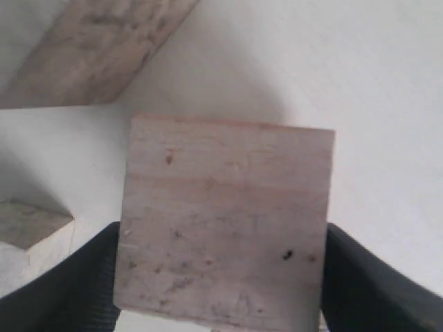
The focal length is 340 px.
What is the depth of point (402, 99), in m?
0.152
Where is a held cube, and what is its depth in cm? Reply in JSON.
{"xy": [225, 221], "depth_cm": 10.0}
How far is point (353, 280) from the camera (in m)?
0.089
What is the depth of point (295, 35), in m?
0.150
